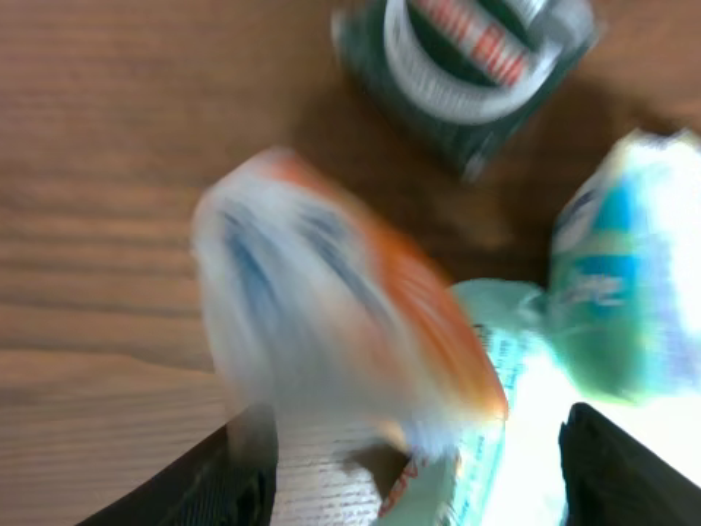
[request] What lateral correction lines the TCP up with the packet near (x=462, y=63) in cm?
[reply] 1.5 centimeters right
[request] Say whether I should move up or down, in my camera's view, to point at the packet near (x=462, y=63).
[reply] up
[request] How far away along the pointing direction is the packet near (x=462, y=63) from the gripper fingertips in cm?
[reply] roughly 8.7 centimeters
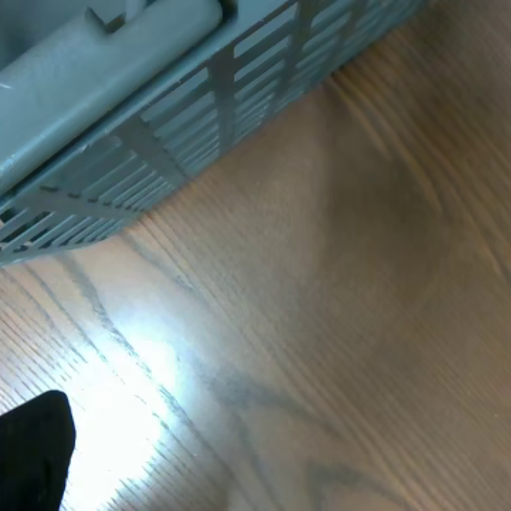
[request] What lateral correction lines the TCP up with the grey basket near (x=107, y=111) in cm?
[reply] 4.8 centimeters left
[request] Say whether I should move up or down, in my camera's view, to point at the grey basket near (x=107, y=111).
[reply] up
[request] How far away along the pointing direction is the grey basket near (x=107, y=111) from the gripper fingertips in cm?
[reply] roughly 5.5 centimeters
